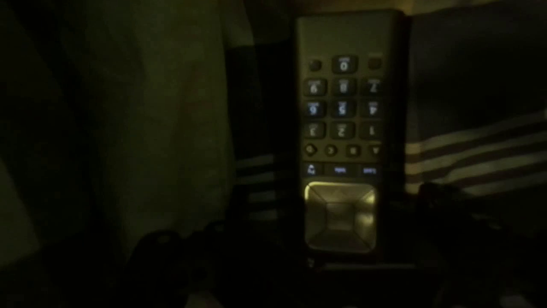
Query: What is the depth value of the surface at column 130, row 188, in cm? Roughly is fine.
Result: 13 cm
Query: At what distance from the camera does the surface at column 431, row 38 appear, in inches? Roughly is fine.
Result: 6 in
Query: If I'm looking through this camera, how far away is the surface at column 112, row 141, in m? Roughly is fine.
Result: 0.13 m
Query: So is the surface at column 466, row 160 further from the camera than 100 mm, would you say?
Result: Yep
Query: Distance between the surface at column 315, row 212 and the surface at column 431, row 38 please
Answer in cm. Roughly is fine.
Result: 10 cm
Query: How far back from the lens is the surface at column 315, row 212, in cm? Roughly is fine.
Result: 15 cm
